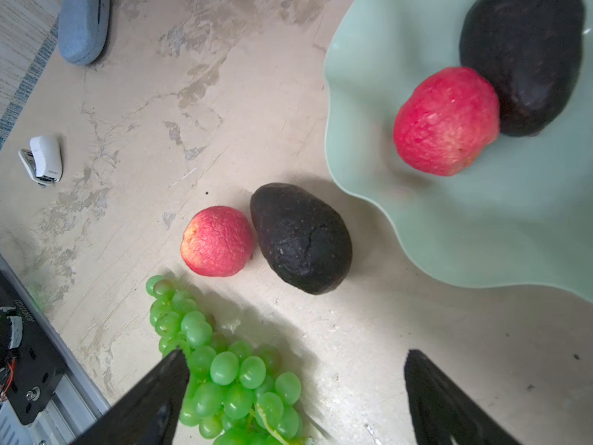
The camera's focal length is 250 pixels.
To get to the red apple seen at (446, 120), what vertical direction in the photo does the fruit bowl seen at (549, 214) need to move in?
Up
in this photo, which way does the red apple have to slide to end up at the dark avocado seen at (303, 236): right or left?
Left
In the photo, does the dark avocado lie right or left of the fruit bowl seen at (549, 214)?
Left
